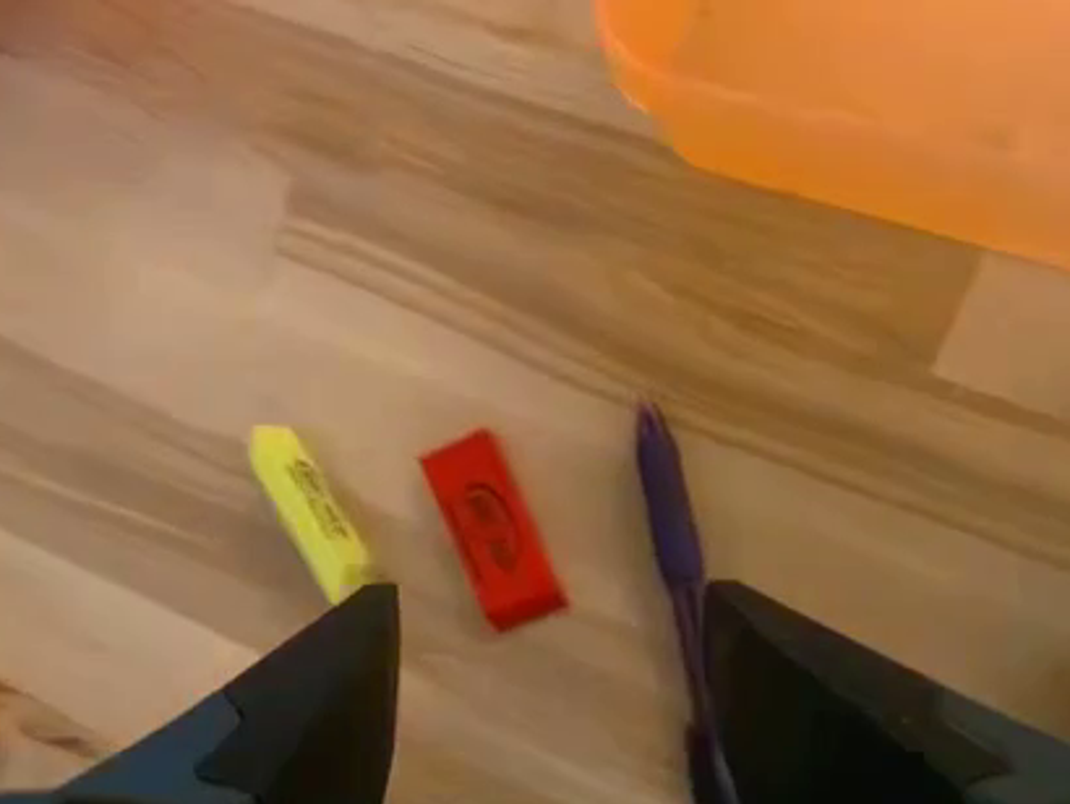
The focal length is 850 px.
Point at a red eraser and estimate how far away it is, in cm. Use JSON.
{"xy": [478, 497], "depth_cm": 21.6}
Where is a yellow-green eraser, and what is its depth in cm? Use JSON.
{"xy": [322, 533], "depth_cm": 22.2}
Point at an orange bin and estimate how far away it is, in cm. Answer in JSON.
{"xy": [1066, 131], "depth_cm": 18.8}
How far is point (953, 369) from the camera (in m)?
0.196
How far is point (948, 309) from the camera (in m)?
0.195
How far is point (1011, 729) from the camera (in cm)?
6.9
